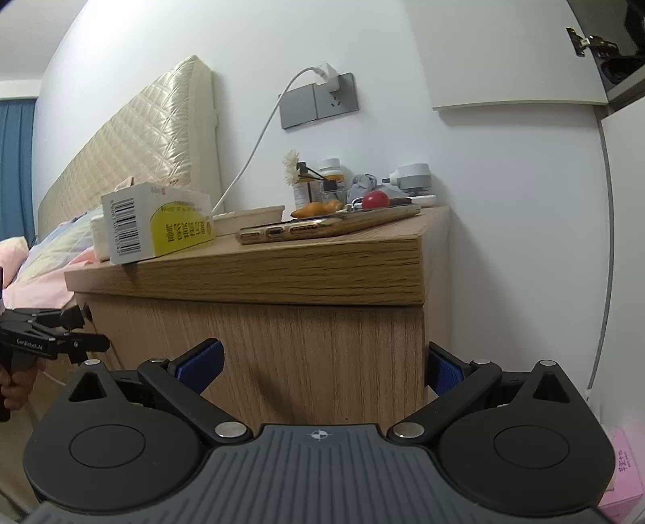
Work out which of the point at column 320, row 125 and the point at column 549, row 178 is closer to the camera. point at column 549, row 178
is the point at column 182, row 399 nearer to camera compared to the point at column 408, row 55 Yes
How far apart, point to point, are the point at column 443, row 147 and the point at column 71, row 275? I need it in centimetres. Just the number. 57.9
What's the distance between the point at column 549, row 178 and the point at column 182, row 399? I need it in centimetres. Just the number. 56.6
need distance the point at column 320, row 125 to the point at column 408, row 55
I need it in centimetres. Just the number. 22.9
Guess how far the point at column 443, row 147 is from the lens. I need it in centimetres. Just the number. 46.2
